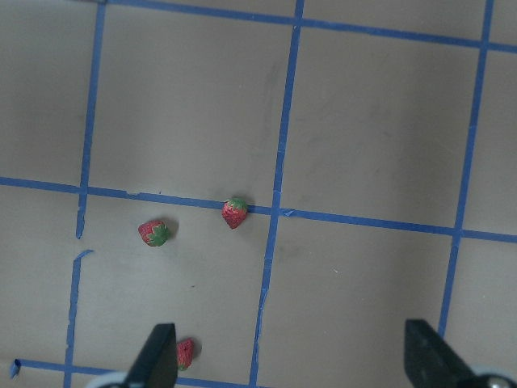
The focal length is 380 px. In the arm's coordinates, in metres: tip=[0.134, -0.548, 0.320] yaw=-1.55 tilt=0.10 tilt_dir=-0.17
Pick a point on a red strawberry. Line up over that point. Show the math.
Red strawberry: pixel (234, 212)
Where the gripper would land: (267, 238)
Gap right in the image ≈ -0.039 m
Gap up in the image ≈ 0.036 m
Image right, in the arm's axes = (cos(yaw), sin(yaw)) = (cos(-1.55), sin(-1.55)) = (0.021, -1.000)
Image up, in the arm's axes = (-sin(yaw), cos(yaw)) = (1.000, 0.021)
Move = gap right * image right + gap up * image up = -0.039 * (0.021, -1.000) + 0.036 * (1.000, 0.021) = (0.035, 0.040) m
Goal = tip + move = (0.134, -0.548) + (0.035, 0.040) = (0.169, -0.508) m
Distance to move = sqrt(0.035^2 + 0.040^2) = 0.053 m
Already lined up (within 0.02 m)? 0.053 >= 0.02, so no
